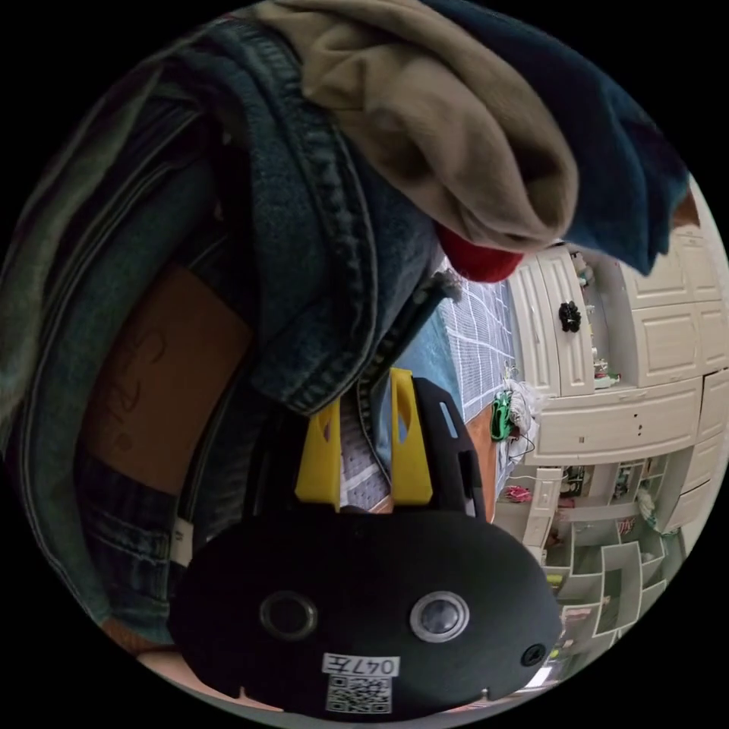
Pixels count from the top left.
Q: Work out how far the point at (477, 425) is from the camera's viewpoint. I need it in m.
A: 0.76 m
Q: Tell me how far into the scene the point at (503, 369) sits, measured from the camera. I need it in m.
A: 1.38 m
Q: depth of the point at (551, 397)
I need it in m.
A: 1.55 m
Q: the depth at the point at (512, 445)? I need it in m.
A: 1.47 m
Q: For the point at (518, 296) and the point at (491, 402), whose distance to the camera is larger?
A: The point at (518, 296)
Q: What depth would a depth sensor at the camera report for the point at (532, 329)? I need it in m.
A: 1.64 m
